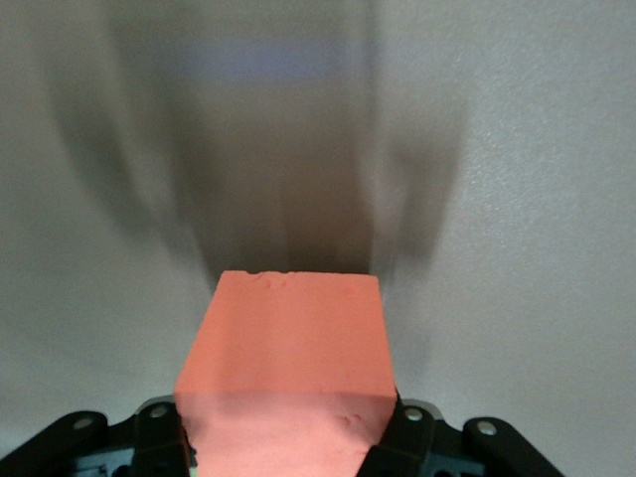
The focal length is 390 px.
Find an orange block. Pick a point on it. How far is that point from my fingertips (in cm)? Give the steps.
Where the fingertips would meet: pixel (296, 388), depth: about 16.4 cm
Orange block: pixel (285, 387), depth: about 10.1 cm
Ahead = object depth - fingertip depth = 10.1 - 16.4 = -6.3 cm
Right of the fingertips: about 0.1 cm
Down from the fingertips: about -2.4 cm
Straight-line distance = sqrt(ahead^2 + right^2 + down^2) = sqrt((-6.3)^2 + 0.1^2 + (-2.4)^2) = 6.7 cm
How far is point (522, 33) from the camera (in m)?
0.109
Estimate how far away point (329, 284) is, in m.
0.142
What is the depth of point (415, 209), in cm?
14.3
